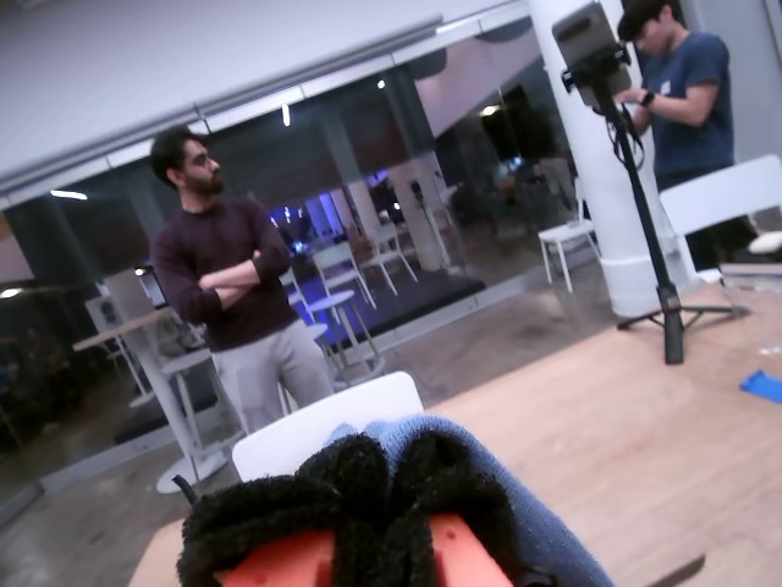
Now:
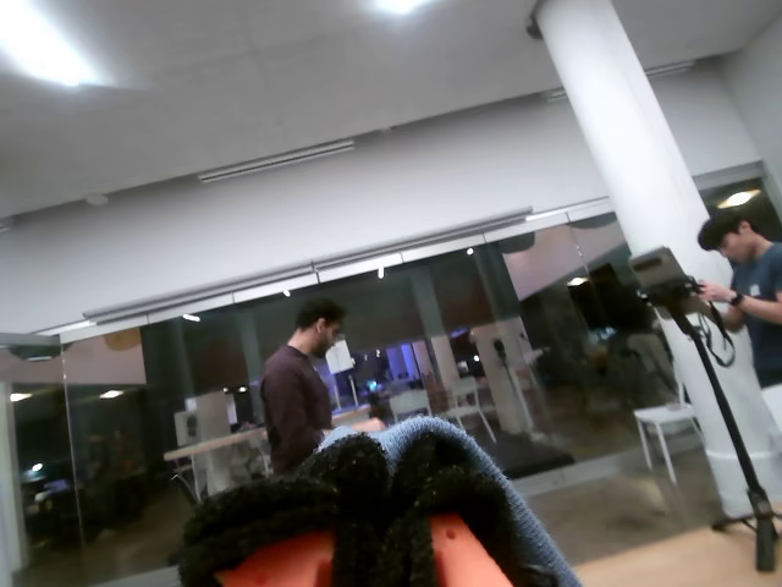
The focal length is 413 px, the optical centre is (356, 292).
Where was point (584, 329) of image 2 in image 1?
[495, 161]
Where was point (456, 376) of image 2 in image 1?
[377, 224]
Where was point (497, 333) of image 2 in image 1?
[414, 173]
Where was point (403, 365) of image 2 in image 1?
[326, 221]
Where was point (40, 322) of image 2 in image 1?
out of view
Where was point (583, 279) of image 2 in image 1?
[495, 107]
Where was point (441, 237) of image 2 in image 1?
[344, 62]
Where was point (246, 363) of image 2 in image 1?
[147, 237]
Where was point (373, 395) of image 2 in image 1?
[300, 256]
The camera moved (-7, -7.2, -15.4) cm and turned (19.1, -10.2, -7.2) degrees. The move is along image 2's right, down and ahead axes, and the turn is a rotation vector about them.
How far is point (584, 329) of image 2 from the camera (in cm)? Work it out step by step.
Same point in image 1: (495, 161)
Lens distortion: small
Without the rotation = (495, 161) rotated by (-19.1, 10.2, 7.2) degrees = (583, 322)
Disparity in y = 322 - 329 = -7 px, too small to triangulate
Estimated depth ≈ 356.3 cm
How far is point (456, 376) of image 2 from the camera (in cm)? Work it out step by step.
Same point in image 1: (377, 224)
Lens distortion: small
Without the rotation = (377, 224) rotated by (-19.1, 10.2, 7.2) degrees = (453, 371)
Disparity in y = 371 - 376 = -5 px, too small to triangulate
Estimated depth ≈ 354.1 cm
